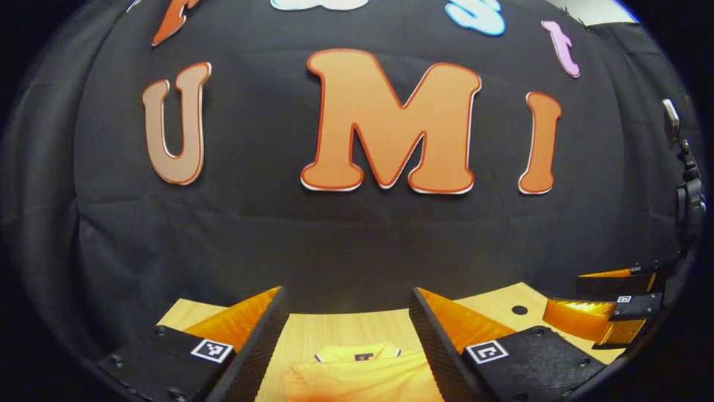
* **depth of point column 343, row 105:** 45.4cm
* **more distant of point column 196, row 192 / point column 385, row 309:** point column 385, row 309
* **depth of point column 326, row 119:** 46.3cm
* **dist point column 343, row 105 to point column 517, row 225:** 59.2cm
* **point column 257, row 259 range from camera:** 55.1cm
